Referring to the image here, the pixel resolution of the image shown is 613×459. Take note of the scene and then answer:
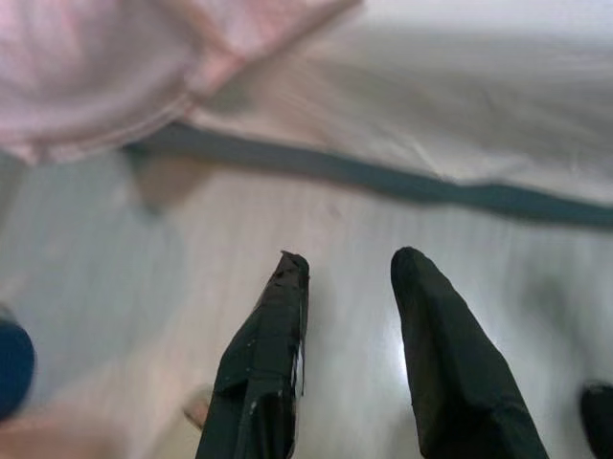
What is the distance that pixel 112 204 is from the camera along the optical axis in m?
0.889

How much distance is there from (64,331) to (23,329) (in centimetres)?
8.7

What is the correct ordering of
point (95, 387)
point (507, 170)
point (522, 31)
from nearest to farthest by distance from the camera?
1. point (522, 31)
2. point (507, 170)
3. point (95, 387)

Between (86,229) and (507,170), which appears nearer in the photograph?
(507,170)

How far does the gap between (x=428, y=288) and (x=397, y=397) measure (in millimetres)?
623

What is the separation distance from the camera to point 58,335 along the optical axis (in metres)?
0.849

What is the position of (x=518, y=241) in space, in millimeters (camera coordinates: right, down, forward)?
(352, 25, 662)

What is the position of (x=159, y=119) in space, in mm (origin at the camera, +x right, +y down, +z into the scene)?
(-187, -133, 482)

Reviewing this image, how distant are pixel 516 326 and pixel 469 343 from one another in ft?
2.151

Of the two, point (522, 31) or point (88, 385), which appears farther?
point (88, 385)

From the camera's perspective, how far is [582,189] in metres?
0.504

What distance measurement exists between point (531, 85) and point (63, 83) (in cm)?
44.1

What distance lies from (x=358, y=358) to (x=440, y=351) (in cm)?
63.3

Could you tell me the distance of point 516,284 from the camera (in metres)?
0.647

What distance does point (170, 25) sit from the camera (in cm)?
37.7

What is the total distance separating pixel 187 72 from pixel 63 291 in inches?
26.40

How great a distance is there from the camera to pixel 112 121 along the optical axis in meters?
0.437

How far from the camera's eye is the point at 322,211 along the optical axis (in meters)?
0.755

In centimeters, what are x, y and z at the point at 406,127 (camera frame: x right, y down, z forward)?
(11.7, -12.1, 47.8)

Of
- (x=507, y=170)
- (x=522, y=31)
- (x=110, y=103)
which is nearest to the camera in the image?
(x=522, y=31)

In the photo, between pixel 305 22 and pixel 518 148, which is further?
pixel 518 148

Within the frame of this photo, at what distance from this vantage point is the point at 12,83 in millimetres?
349

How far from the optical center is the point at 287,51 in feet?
1.363
